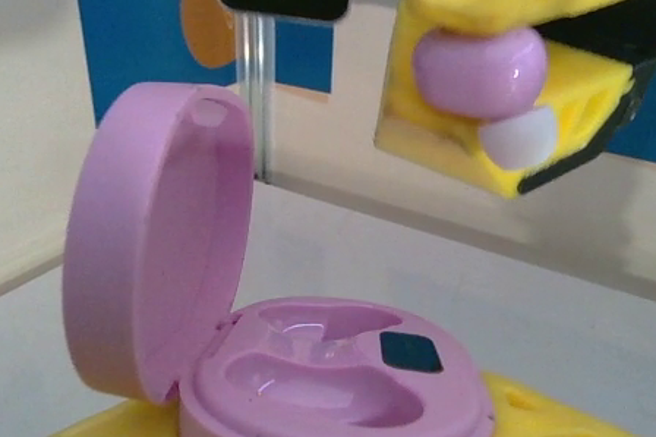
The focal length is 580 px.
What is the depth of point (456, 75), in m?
0.086
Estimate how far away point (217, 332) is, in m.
0.086
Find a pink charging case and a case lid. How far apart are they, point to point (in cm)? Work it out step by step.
Pink charging case: at (274, 382), depth ≈ 7.2 cm
Case lid: at (128, 264), depth ≈ 5.3 cm
Gap across the image ≈ 2.1 cm
Depth gap = 7.2 − 5.3 = 1.9 cm
Straight-line distance = √(gap across the image² + depth gap²) = √(2.1² + 1.9²) = 2.8 cm
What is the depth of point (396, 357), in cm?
8.0
